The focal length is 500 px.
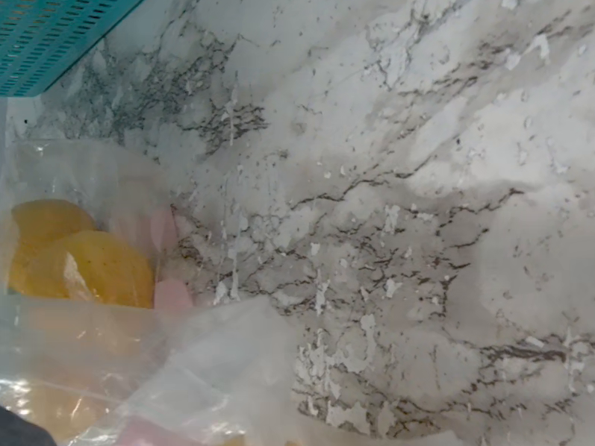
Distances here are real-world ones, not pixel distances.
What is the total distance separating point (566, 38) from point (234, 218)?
193 millimetres

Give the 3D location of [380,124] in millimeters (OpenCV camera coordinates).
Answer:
(35, -37, 205)

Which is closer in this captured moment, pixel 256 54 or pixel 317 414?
pixel 317 414

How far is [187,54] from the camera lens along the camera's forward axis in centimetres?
34.6

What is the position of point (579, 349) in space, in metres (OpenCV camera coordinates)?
(0.082, 0.034, 0.130)

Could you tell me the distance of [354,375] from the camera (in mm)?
206

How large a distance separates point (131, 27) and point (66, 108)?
0.482ft

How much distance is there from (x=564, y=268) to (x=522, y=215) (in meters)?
0.022

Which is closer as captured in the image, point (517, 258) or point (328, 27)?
point (517, 258)

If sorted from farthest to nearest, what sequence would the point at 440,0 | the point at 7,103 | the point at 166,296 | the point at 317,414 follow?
the point at 7,103 → the point at 166,296 → the point at 317,414 → the point at 440,0

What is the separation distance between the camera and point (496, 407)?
0.495 feet

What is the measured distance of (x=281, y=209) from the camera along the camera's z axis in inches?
10.06

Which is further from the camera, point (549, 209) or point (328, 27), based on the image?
point (328, 27)

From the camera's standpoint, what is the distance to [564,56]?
0.143 m

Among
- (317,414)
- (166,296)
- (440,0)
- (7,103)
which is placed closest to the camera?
(440,0)

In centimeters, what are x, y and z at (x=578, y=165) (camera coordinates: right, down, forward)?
(8.3, -1.7, 13.6)

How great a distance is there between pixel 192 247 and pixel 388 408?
17.3 centimetres

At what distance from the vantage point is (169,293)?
0.341m

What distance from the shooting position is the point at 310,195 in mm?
238

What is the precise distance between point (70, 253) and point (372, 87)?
204 mm

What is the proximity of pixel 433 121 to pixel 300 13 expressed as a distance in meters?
0.102

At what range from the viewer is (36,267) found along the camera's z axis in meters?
0.326

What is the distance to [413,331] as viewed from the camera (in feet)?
0.597
